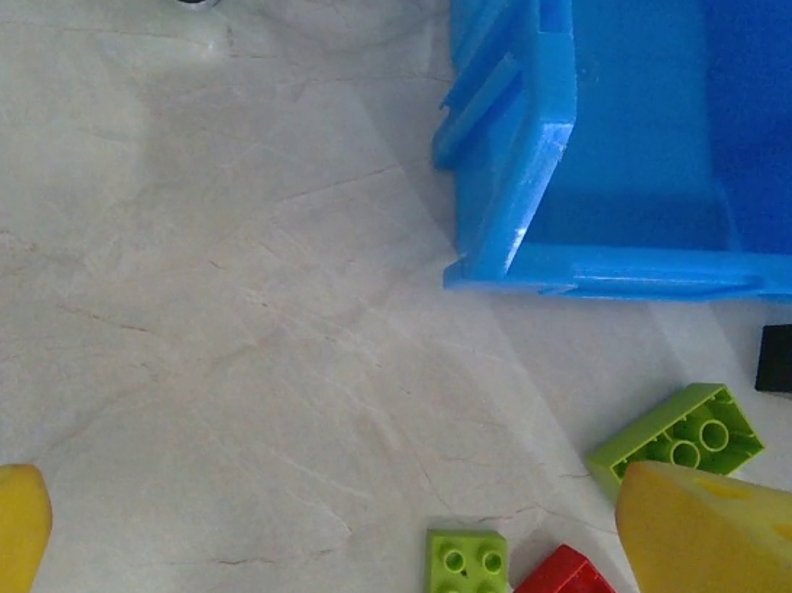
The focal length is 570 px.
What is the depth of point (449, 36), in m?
0.272
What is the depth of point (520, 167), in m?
0.161
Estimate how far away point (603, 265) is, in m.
0.204
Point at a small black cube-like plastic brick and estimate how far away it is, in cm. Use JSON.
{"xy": [778, 365], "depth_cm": 25.4}
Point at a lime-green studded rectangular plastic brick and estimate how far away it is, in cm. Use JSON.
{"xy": [466, 561], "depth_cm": 23.1}
